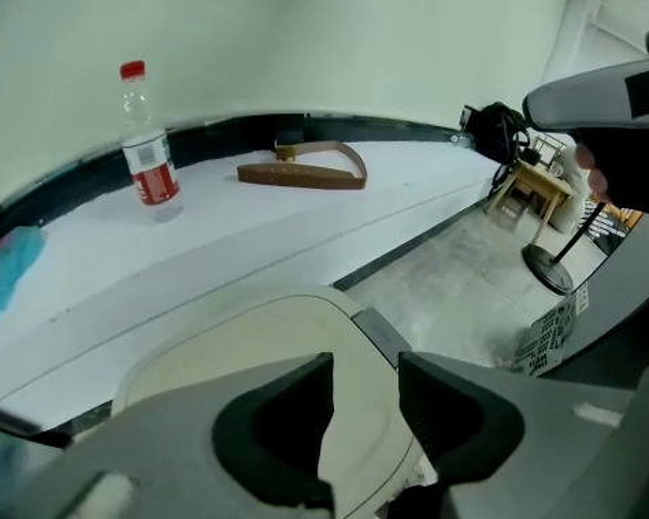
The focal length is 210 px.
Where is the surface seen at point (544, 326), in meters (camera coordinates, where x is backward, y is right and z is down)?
(-0.450, 0.735, 0.239)

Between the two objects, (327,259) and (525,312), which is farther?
(525,312)

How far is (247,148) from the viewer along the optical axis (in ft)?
1.564

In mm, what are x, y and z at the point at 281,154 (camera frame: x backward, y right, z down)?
(-442, -103, -238)

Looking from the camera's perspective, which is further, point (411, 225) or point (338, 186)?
point (411, 225)

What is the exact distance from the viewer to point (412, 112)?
0.557 meters

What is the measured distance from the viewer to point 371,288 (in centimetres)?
71.5

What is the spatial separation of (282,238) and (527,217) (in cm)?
203.8

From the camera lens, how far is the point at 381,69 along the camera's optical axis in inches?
15.86

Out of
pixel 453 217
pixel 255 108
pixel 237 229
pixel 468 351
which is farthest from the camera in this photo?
pixel 453 217

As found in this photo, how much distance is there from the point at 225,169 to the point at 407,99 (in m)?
0.561

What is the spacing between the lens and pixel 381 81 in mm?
430

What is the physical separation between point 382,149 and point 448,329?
25.84 inches

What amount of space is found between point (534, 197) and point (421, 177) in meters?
1.990

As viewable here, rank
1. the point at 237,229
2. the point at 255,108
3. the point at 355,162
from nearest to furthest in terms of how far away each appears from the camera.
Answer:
the point at 237,229 → the point at 255,108 → the point at 355,162

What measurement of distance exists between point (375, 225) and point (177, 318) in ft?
1.514

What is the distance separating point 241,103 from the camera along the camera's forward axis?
12.99 inches

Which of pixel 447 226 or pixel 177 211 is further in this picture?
pixel 447 226

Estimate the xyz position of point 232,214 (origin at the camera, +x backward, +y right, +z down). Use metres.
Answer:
(-0.317, -0.147, -0.070)

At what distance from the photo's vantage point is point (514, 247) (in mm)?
947

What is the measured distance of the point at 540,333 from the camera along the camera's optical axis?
0.451 meters

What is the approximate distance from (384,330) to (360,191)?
300mm

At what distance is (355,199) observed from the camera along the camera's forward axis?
394mm
